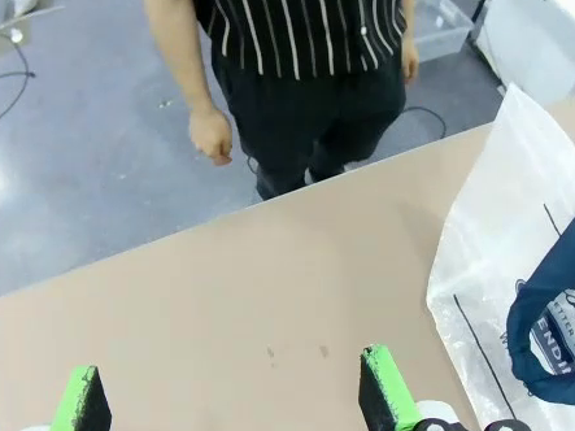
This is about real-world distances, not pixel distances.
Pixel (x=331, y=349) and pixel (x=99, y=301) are 26.3 cm apart.
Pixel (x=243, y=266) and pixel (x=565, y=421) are 39.5 cm apart.
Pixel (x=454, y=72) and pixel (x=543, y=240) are 175.3 cm apart.
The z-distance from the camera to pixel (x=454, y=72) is 191.3 cm.
